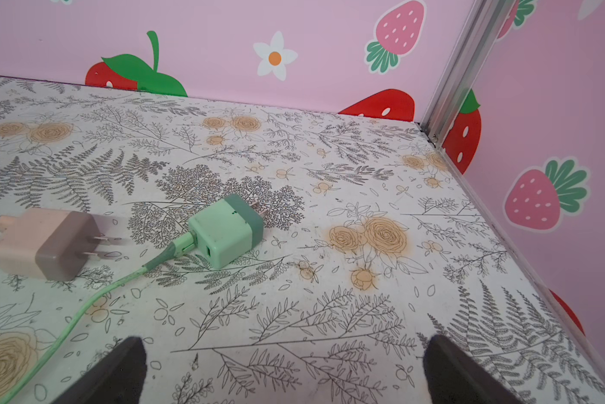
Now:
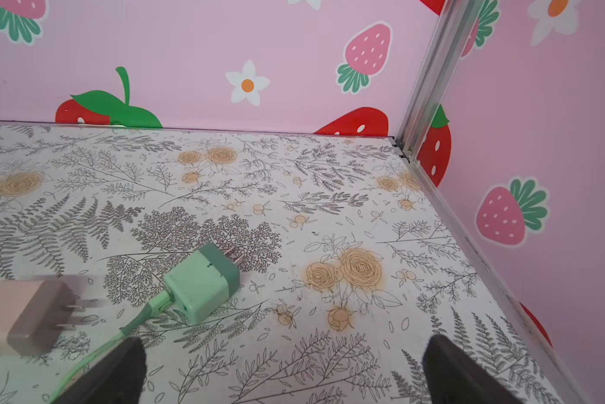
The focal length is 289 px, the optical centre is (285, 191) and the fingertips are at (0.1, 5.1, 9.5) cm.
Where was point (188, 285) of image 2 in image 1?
[212, 228]
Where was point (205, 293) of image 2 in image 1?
[230, 237]
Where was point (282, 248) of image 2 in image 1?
[305, 210]
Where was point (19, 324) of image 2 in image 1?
[47, 246]
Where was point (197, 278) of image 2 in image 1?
[222, 223]
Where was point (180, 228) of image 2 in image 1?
[204, 183]
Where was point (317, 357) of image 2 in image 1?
[339, 311]
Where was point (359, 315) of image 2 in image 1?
[383, 278]
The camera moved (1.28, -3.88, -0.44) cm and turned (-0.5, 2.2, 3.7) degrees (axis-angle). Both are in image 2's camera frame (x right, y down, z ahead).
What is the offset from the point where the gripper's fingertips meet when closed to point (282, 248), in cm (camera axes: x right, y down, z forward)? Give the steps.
In image 1: (305, 210)
Lens distortion: small, but non-square pixels can throw off triangulation
Estimated depth ≈ 28.8 cm
Right of the camera ≈ -0.3 cm
Down from the camera ≈ 5.3 cm
From the fingertips = (right, down, depth) - fingertips = (-0.3, 5.3, 28.8) - (0.1, 5.1, 9.5) = (-0.4, 0.2, 19.3) cm
Between the fingers? no
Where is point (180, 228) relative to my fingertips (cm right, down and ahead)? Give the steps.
In image 1: (204, 183)
Lens distortion: small, but non-square pixels can throw off triangulation
Estimated depth ≈ 29.2 cm
Right of the camera ≈ -10.6 cm
Down from the camera ≈ 3.5 cm
From the fingertips = (right, down, depth) - fingertips = (-10.6, 3.5, 29.2) - (0.1, 5.1, 9.5) = (-10.7, -1.6, 19.7) cm
Between the fingers? no
